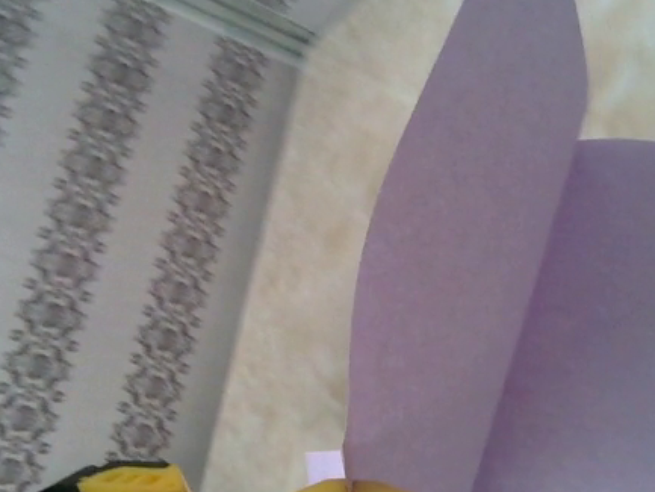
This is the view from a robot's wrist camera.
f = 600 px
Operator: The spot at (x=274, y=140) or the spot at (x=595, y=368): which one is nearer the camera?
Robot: The spot at (x=595, y=368).
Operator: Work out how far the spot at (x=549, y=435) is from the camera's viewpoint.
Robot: 15.3 cm.
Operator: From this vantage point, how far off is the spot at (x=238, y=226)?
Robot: 78.6 cm.
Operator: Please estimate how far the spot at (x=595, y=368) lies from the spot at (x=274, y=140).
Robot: 70.0 cm.
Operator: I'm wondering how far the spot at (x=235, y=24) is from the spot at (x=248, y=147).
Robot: 15.6 cm.
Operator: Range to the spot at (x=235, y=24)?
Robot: 79.0 cm.
